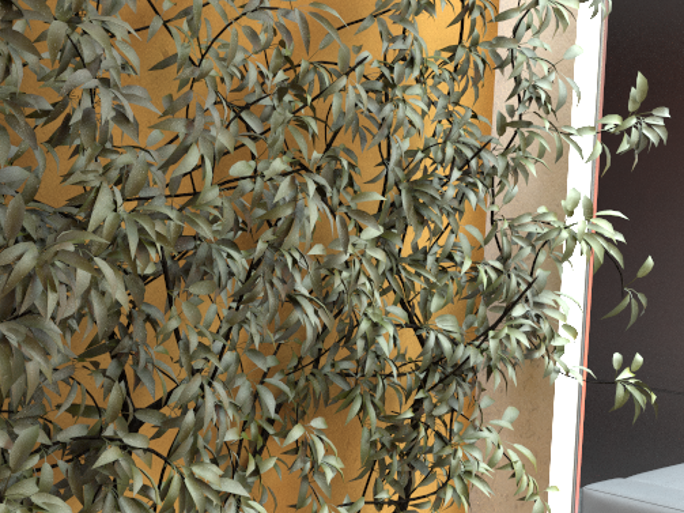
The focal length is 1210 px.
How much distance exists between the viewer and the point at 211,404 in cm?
211

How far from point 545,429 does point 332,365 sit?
2.32 feet

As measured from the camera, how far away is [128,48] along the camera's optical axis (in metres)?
2.10

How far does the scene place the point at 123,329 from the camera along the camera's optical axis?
215cm

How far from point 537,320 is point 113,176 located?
1.24 m

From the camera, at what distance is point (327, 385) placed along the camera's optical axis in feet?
9.20

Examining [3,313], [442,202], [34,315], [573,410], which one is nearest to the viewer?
[3,313]

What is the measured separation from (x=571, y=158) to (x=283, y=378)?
100cm

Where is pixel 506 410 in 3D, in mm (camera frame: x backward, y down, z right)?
(-3001, 375, 402)

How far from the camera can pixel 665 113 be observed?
3.07m

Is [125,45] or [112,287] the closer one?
[112,287]

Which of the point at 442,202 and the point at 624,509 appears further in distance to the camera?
the point at 624,509

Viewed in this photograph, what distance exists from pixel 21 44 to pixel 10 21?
58mm

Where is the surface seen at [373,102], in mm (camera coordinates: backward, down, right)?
(-2589, -331, 67)

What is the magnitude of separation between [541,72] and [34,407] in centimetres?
178

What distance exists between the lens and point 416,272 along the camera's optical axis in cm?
289

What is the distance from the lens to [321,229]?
2866 mm

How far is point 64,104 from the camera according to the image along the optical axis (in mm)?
2048

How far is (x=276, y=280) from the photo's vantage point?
2081mm

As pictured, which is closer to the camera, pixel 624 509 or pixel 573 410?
pixel 573 410

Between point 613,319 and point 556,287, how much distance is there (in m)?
3.59

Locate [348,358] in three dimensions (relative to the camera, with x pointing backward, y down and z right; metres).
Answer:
(-2.64, 0.22, 0.01)

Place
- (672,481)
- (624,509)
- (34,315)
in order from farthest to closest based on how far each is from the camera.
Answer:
(672,481), (624,509), (34,315)
